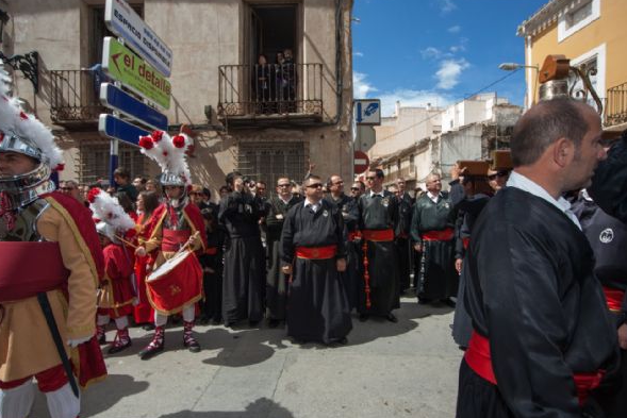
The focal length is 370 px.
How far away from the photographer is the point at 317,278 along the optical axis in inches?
181

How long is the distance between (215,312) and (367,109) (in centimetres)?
628

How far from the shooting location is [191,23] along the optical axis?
9274mm

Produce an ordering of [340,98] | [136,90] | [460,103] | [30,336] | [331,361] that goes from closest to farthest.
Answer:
[30,336] → [331,361] → [136,90] → [340,98] → [460,103]

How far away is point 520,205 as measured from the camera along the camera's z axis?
1.24 meters

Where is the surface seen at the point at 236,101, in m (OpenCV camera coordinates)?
(-1.93, -2.70, 9.33)

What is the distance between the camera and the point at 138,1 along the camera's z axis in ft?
30.7

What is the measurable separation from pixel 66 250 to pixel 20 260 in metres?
0.22

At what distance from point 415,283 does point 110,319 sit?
5166 millimetres

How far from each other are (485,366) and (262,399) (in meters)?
2.39

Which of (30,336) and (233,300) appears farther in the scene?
(233,300)

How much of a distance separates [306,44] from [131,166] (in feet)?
17.6

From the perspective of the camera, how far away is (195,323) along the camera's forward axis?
17.5ft

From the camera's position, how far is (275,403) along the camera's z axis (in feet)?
10.3

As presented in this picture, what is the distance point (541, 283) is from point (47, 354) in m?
2.55

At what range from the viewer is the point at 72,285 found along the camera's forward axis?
2.22 meters

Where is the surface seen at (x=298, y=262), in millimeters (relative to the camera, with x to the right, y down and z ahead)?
(-188, 672, 4671)

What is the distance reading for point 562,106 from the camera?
4.26 ft

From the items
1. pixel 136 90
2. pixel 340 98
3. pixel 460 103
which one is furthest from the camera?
pixel 460 103

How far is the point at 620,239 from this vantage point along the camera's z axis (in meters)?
2.33

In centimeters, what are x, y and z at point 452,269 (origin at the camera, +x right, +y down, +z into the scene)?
(235, 102, 626)

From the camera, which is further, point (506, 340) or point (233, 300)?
point (233, 300)
